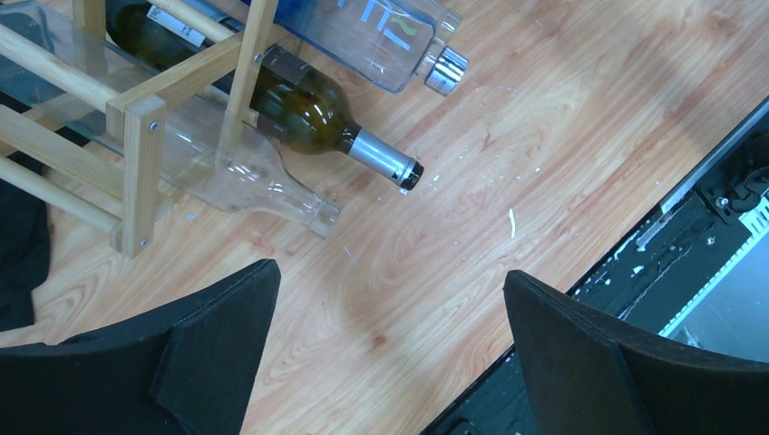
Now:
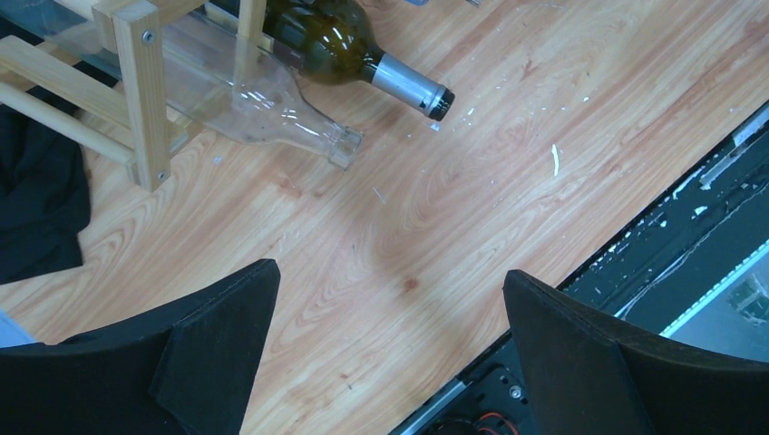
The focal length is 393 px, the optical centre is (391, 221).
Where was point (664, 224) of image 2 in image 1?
[608, 282]
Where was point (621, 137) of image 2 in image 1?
[569, 203]
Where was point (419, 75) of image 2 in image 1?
[392, 149]
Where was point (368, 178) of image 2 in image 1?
[340, 237]
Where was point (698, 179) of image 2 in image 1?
[635, 242]
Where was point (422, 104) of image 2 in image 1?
[394, 175]
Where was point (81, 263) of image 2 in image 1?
[32, 322]
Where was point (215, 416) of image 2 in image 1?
on the gripper
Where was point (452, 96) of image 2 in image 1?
[421, 169]
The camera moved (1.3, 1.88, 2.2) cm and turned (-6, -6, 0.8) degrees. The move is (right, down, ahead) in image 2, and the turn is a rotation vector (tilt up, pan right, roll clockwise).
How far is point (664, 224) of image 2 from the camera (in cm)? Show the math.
In image 1: (608, 282)
Lens distortion: small
Corrected for the turn = (608, 282) rotated by (6, 6, -0.8) degrees = (663, 240)
Parallax in y = 240 - 224 = 16 px
Pixels from centre = 240 - 221 = 19 px
Depth = (focal length × move down - pixels from centre × move ahead) / parallax = (393 × 1.88 - 19 × 2.2) / 16 = (738.84 - 41.8) / 16 = 697.04 / 16 = 43.6 cm
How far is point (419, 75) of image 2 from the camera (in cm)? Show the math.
In image 1: (392, 149)
Lens distortion: small
Corrected for the turn = (392, 149) rotated by (6, 6, -0.8) degrees = (433, 105)
Parallax in y = 105 - 75 = 30 px
Pixels from centre = 105 - 221 = -116 px
Depth = (focal length × move down - pixels from centre × move ahead) / parallax = (393 × 1.88 - (-116) × 2.2) / 30 = (738.84 - (-255.2)) / 30 = 994.04 / 30 = 33.1 cm
